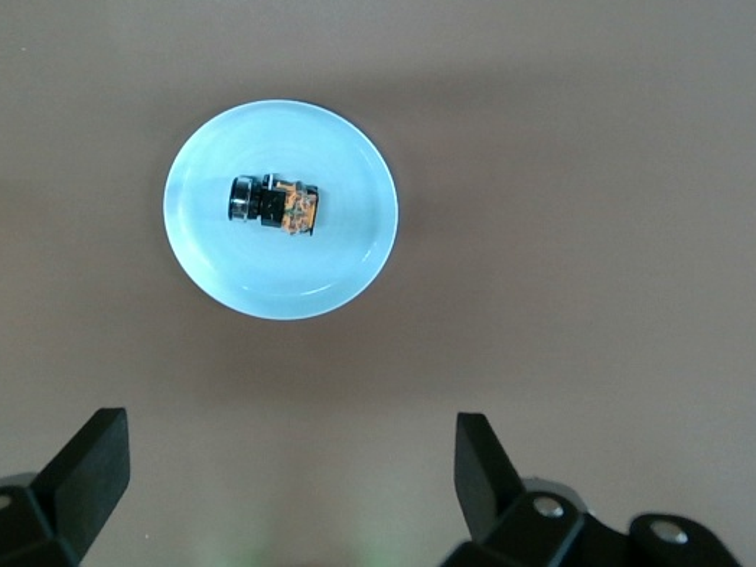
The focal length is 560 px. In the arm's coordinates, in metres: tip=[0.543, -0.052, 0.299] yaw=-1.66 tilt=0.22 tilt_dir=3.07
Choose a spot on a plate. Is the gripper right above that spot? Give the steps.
Plate: at (302, 276)
Going straight down, the gripper lands at: (313, 174)
Gap right in the picture ≈ -0.012 m
Gap up in the picture ≈ -0.090 m
Picture right, in the arm's axes = (cos(yaw), sin(yaw)) = (cos(-1.66), sin(-1.66)) = (-0.089, -0.996)
Picture up, in the arm's axes = (-sin(yaw), cos(yaw)) = (0.996, -0.089)
Move = gap right × picture right + gap up × picture up = -0.012 × (-0.089, -0.996) + (-0.090) × (0.996, -0.089) = (-0.089, 0.020) m
New position = tip + move = (0.543, -0.052) + (-0.089, 0.020) = (0.454, -0.032) m
Length of the move = √((-0.089)² + 0.020²) = 0.091 m
Lined up (within 0.02 m)? 0.091 ≥ 0.02, so no
